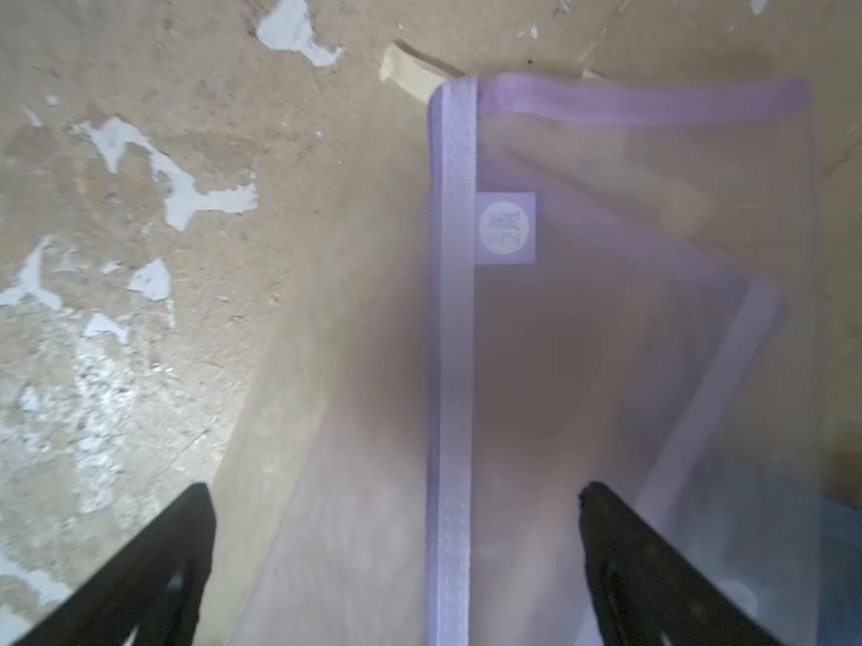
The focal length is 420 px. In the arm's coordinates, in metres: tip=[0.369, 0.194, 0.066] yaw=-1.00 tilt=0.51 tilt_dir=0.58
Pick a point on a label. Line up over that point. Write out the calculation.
Label: pixel (506, 227)
Where the gripper would land: (398, 430)
Gap right in the picture: about 0.037 m
Gap up in the picture: about 0.067 m
Picture right, in the arm's axes = (cos(yaw), sin(yaw)) = (cos(-1.00), sin(-1.00)) = (0.540, -0.841)
Picture up, in the arm's axes = (-sin(yaw), cos(yaw)) = (0.841, 0.540)
Move = gap right * picture right + gap up * picture up = 0.037 * (0.540, -0.841) + 0.067 * (0.841, 0.540) = (0.076, 0.005) m
Target = tip + move = (0.369, 0.194) + (0.076, 0.005) = (0.445, 0.199) m
Length of the move = sqrt(0.076^2 + 0.005^2) = 0.076 m
Lined up to begin with (within 0.02 m)? 0.076 >= 0.02, so no
